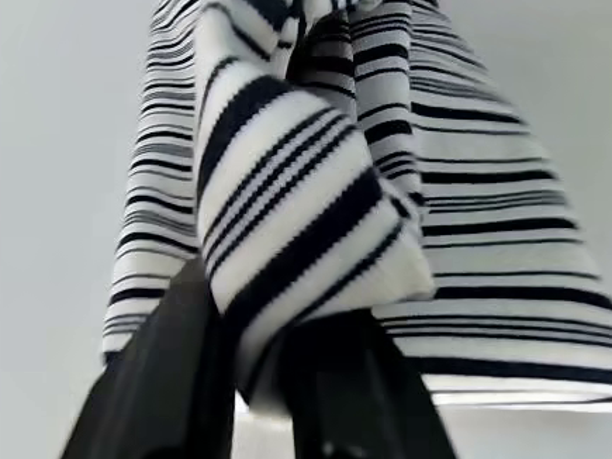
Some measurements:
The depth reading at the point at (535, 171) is 146 millimeters.
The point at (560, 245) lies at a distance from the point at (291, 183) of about 104 millimeters.
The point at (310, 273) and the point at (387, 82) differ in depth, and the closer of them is the point at (310, 273).
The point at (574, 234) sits 139 millimeters from the camera.
